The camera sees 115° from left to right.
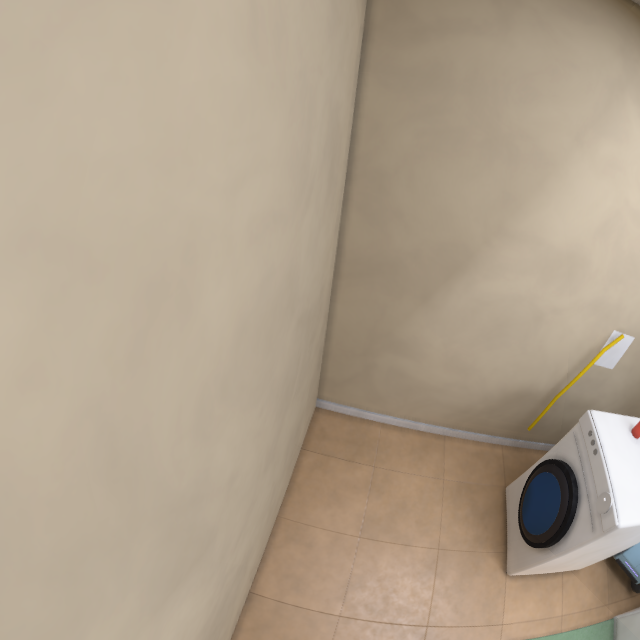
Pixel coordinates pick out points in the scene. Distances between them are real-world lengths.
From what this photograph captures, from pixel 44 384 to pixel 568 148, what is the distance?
147.3 centimetres

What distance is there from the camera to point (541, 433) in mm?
1721

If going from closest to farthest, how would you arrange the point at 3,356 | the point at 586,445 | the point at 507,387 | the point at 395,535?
the point at 3,356, the point at 586,445, the point at 395,535, the point at 507,387

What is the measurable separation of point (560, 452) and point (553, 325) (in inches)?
25.52

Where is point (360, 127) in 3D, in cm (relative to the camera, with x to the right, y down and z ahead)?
(15.0, -71.1, 102.0)

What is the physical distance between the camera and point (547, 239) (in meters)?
1.052

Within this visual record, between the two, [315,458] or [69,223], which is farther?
[315,458]

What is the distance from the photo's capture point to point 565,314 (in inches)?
47.66

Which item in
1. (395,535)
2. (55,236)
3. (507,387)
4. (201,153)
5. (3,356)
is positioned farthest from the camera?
(507,387)

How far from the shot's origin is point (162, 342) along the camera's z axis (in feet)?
0.982

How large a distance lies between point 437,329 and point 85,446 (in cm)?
148.1

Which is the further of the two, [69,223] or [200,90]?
[200,90]

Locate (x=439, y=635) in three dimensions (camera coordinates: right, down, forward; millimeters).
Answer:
(587, 1550, 925)

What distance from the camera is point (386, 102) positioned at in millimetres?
938

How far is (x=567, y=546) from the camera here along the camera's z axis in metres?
0.830

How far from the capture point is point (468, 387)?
163.7 cm

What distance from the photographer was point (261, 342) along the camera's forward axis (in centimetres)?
63.2

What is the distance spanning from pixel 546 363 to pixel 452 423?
726 millimetres

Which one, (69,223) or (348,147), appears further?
(348,147)

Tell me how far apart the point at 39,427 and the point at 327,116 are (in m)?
0.819

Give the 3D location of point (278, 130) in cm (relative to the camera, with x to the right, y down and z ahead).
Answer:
(-6.6, -30.1, 44.0)

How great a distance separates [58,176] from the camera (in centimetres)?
13.4

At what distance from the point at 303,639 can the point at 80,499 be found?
1514 millimetres
